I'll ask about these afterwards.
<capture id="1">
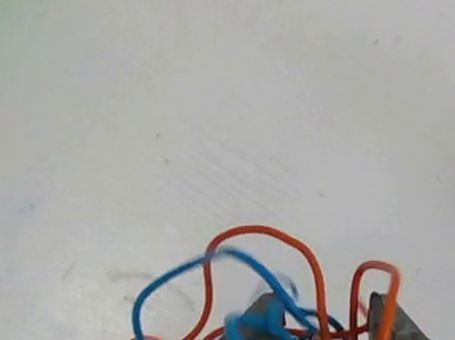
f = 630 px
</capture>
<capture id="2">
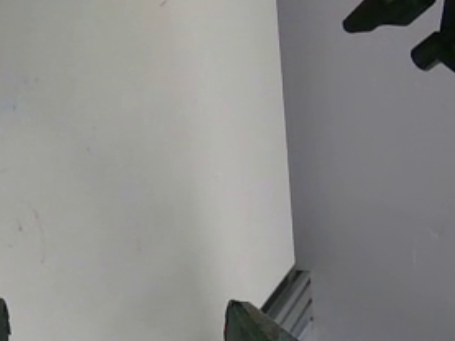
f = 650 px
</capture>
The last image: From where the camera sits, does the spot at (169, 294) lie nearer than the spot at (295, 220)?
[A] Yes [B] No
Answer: A
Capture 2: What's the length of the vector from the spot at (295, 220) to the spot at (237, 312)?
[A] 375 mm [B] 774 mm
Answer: B
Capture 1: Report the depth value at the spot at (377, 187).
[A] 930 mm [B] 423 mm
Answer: B
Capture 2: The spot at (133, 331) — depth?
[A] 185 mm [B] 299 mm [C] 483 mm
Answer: C
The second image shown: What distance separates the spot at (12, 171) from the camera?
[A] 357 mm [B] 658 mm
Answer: A
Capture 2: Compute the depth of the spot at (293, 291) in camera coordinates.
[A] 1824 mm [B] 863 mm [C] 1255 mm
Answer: B
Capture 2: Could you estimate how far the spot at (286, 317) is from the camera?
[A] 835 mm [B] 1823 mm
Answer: A
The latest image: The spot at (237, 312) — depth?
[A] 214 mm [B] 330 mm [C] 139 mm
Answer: C
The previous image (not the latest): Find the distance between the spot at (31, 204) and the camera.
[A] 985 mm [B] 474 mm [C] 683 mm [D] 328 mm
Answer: D
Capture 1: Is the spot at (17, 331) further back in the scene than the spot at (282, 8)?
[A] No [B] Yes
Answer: A
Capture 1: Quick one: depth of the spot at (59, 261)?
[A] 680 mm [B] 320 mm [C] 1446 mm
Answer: B
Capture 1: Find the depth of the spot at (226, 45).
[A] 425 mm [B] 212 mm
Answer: A
